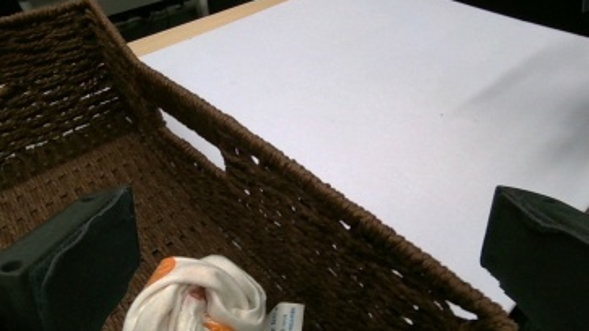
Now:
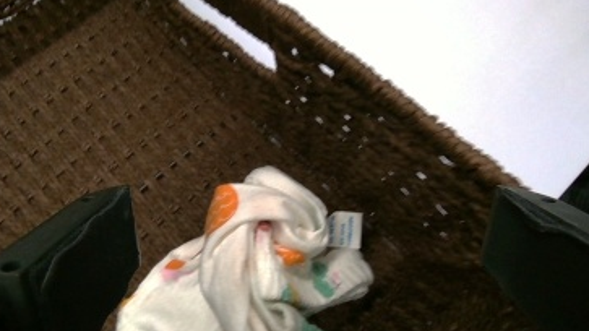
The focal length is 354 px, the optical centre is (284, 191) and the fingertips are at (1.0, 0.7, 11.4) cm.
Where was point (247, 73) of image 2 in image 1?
[209, 177]
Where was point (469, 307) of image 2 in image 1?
out of view
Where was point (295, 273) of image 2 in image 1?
out of view
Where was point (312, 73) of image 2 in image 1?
[246, 164]
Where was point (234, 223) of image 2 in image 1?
[164, 282]
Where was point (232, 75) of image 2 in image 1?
[201, 182]
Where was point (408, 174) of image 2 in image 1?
[325, 247]
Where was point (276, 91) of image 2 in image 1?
[229, 189]
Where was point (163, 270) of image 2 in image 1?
out of view
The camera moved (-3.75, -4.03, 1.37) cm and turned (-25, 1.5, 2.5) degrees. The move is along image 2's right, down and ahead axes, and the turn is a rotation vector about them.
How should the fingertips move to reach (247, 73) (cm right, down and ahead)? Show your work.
Match in image 1: (209, 177)
Lens distortion: small
With the camera's turn undone = (209, 177) rotated by (25, -1.5, -2.5) degrees = (185, 12)
Shift in x = 185 - 247 = -62 px
Pixels from centre = 185 - 284 = -99 px
Depth = (focal length * move right - pixels from centre * move ahead) / shift = (354 * (-3.75) - (-99) * 1.37) / (-62) = (-1327.5 - (-135.63)) / (-62) = -1191.87 / (-62) = 19.2 cm
Right of the camera = (x - centre x) * depth / focal length = (247 - 284) * 19.2 / 354 = -2.0 cm
Down from the camera = (y - centre y) * depth / focal length = (73 - 191) * 19.2 / 354 = -6.4 cm
Offset = (right, down, depth) - fingertips = (-2.0, -6.4, 19.2) - (1.0, 0.7, 11.4) = (-3.0, -7.1, 7.8) cm
If I closed now, would that point be between the fingertips? no
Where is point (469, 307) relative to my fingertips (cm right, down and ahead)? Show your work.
Match in image 1: out of view, so can't triangulate
Estimated depth: about 17.7 cm
Right of the camera: about 9.4 cm
Down from the camera: about 5.9 cm
Offset = (right, down, depth) - fingertips = (9.4, 5.9, 17.7) - (1.0, 0.7, 11.4) = (8.4, 5.2, 6.3) cm
If I closed now, would that point be between the fingertips? no
